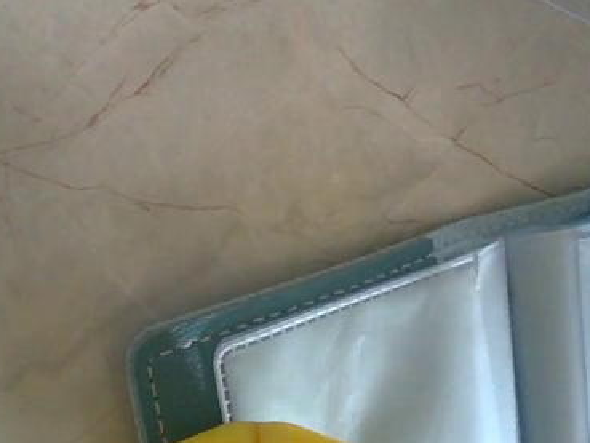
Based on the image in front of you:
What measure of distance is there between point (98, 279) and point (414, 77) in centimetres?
6.7

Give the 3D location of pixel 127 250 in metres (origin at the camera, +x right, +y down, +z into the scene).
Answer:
(-0.025, 0.004, 0.091)

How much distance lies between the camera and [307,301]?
102 mm

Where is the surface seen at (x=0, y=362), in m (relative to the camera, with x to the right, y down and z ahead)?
(-0.040, 0.019, 0.083)

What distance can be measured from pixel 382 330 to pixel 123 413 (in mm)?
44

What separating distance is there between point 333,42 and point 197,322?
52 mm

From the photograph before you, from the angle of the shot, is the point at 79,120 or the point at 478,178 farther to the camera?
the point at 478,178

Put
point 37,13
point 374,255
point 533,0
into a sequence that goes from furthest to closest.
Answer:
point 533,0 > point 374,255 > point 37,13

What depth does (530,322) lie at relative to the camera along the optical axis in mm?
127

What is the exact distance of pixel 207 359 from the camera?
9.2cm

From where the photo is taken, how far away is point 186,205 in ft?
0.31

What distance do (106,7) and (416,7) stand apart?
0.06 m

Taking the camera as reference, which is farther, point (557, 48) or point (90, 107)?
point (557, 48)

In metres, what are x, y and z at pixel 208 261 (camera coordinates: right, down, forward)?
(-0.014, 0.006, 0.098)

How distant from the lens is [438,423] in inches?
4.52

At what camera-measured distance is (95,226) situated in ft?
0.29

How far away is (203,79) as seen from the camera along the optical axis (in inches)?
3.75

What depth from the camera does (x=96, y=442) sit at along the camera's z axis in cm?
9.1

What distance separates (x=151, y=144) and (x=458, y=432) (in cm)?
7.6

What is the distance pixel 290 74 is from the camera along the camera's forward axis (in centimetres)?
10.3

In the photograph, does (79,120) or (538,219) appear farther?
(538,219)

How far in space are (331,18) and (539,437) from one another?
0.303 ft

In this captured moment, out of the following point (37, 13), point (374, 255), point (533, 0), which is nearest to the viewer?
point (37, 13)
